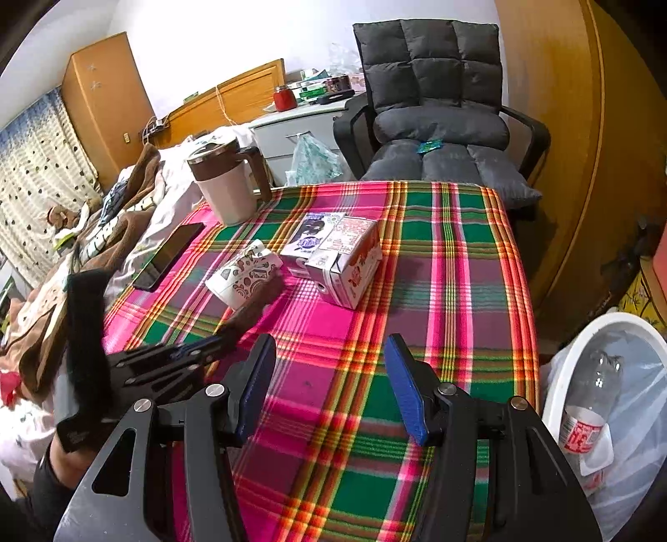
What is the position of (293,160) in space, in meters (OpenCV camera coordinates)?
(-0.120, -0.416, 0.854)

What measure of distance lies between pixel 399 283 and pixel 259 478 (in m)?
0.21

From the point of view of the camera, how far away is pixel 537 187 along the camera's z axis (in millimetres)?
497

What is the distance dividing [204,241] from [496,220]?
0.43 meters

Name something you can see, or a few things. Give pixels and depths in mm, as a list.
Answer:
- bed (125, 200): 1028 mm

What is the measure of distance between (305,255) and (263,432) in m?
0.16

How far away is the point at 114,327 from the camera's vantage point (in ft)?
0.96

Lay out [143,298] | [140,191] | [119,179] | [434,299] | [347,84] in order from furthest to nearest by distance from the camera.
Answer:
[119,179], [140,191], [347,84], [143,298], [434,299]

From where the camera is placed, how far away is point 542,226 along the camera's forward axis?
1.574 ft

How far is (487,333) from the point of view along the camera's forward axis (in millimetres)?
175

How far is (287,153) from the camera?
34.30 inches

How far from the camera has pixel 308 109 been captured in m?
0.74

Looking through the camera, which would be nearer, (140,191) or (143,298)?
(143,298)

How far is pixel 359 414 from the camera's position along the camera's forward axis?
0.16 metres

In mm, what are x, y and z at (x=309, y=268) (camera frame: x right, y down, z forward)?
(-14, -6, 214)

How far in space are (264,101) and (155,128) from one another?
1073mm

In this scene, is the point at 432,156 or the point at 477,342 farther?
the point at 432,156

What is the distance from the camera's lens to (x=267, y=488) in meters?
0.13
